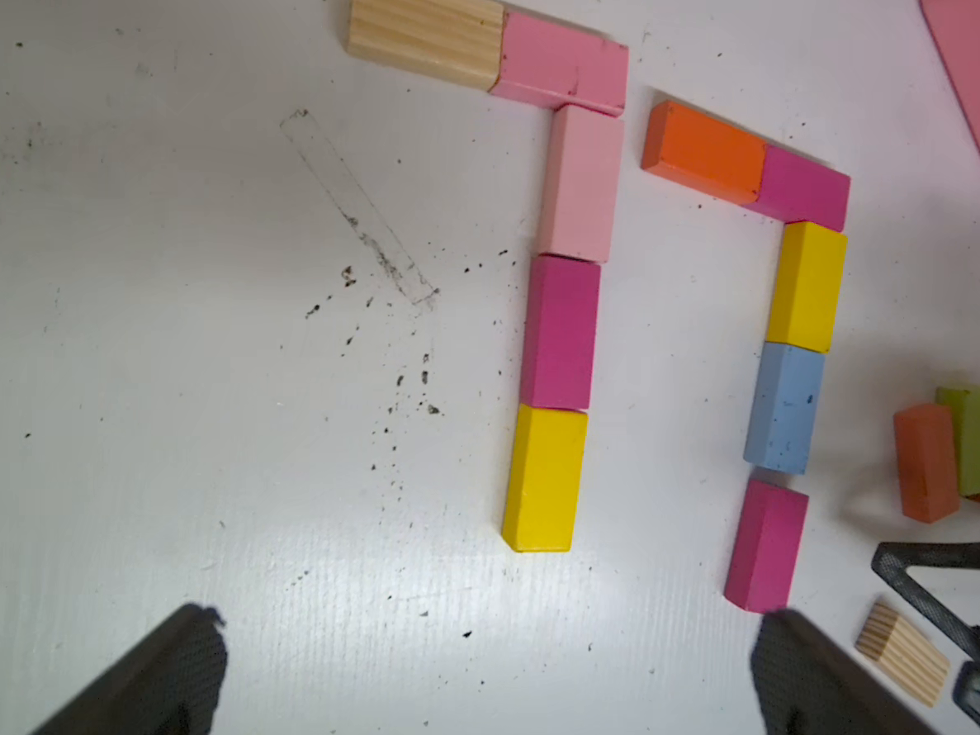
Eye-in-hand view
depth reading for the glossy yellow block at 552,432	24 cm
the magenta block at 563,284 approach depth from the gripper tips	16 cm
end effector line-up move for the pink block at 563,67	right 3 cm / up 7 cm
range to the blue block at 788,367 from gripper tips	24 cm
the magenta block at 563,284 lateral side vs the fingertips	right
end effector to the pink block at 563,67 axial	19 cm
